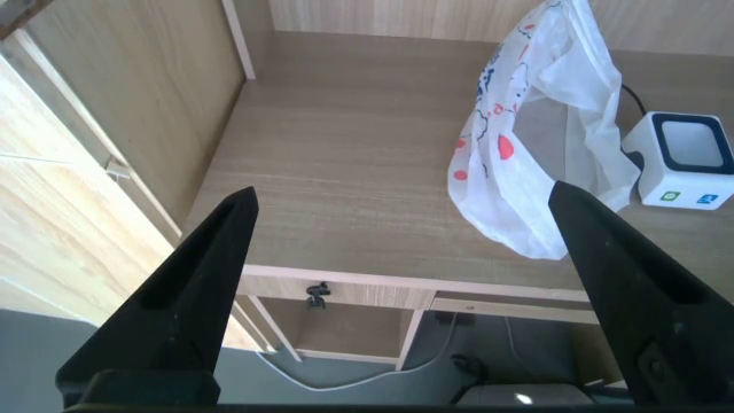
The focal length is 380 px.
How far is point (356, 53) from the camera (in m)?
0.647
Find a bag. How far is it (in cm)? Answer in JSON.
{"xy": [548, 84], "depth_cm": 54.3}
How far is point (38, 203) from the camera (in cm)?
44.4
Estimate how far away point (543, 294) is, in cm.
42.4
